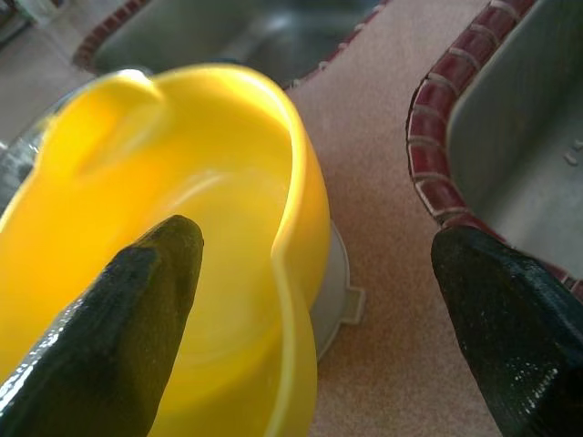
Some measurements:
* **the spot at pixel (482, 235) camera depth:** 8.5 cm
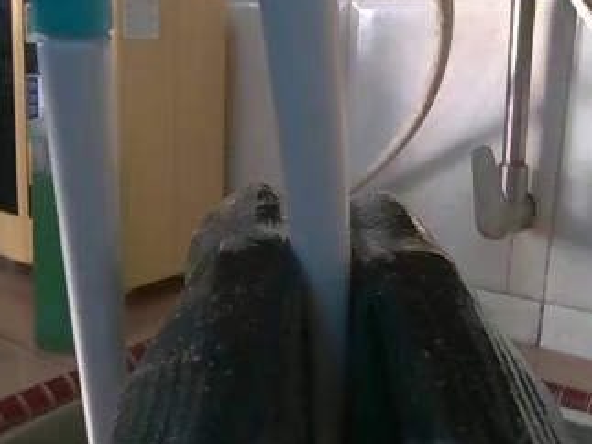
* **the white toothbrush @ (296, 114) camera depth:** 7.2 cm
